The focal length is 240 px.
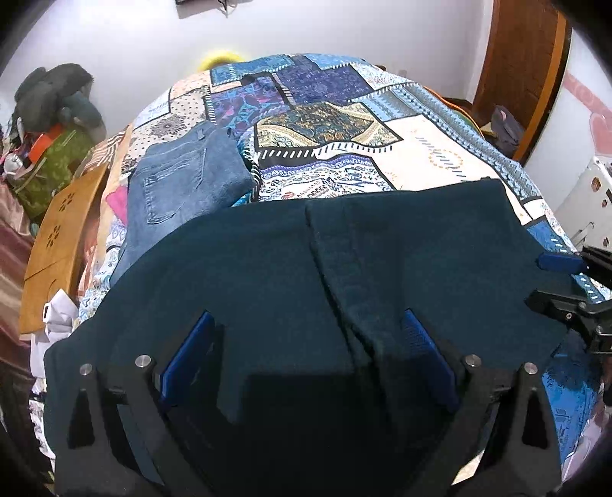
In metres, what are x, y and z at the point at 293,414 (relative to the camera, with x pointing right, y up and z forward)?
(-0.006, -0.076, 0.088)

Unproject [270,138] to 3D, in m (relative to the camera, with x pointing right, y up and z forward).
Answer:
(-0.054, 0.161, 0.321)

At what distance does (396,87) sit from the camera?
17.10 inches

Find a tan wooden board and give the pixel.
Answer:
(57,244)

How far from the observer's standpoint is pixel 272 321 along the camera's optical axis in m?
0.125

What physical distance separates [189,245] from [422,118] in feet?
1.472

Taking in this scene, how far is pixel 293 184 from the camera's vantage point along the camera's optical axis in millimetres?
266

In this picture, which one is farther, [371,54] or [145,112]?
[371,54]

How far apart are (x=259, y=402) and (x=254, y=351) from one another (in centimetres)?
2.7

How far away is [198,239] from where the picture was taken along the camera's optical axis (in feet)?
0.579

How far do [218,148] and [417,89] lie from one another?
468 millimetres

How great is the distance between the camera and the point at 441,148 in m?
0.302

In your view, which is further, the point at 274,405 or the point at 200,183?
the point at 200,183

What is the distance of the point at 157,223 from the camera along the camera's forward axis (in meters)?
0.261

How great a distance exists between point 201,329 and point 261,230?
9.4cm

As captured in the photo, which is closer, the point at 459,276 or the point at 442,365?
the point at 442,365

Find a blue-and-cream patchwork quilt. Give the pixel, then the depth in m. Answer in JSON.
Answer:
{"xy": [439, 153], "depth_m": 0.298}

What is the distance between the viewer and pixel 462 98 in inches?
61.28

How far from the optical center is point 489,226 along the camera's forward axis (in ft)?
0.504
